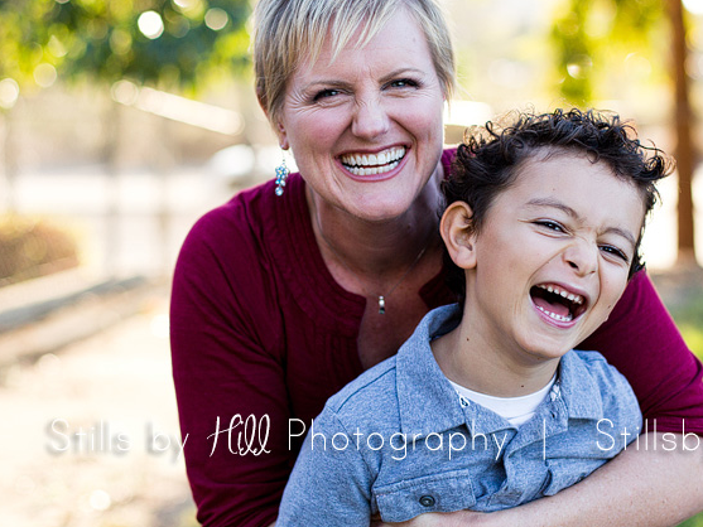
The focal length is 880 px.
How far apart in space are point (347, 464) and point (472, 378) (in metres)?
0.33

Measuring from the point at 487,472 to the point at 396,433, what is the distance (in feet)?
0.73

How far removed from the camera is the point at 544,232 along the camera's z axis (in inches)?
69.9

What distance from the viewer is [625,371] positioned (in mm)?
2075

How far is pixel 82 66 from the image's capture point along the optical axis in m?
6.51

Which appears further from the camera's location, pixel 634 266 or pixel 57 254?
pixel 57 254

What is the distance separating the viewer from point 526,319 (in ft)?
5.75

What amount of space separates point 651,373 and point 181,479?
3.38 m

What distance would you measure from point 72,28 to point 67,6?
0.49ft

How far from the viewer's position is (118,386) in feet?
20.7

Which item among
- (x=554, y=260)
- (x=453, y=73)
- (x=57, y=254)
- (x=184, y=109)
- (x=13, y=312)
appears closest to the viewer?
(x=554, y=260)

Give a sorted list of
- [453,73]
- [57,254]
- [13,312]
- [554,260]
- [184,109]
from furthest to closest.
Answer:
[184,109] > [57,254] > [13,312] > [453,73] > [554,260]

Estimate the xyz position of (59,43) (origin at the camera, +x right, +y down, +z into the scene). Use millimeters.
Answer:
(-2334, -1773, 7206)

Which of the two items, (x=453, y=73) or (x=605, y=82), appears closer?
(x=453, y=73)

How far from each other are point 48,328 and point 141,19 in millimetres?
3147

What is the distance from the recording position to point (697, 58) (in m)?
10.7

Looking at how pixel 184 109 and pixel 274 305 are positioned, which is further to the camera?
pixel 184 109

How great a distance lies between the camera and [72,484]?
4.75 m

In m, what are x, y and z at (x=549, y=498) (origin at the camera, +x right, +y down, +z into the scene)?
(0.42, 0.50, 1.85)

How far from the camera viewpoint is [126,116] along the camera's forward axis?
1090cm

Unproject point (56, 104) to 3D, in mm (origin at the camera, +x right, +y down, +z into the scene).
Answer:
(-4757, -2591, 14551)

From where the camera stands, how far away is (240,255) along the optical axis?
219 centimetres

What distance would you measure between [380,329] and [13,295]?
7.11 metres
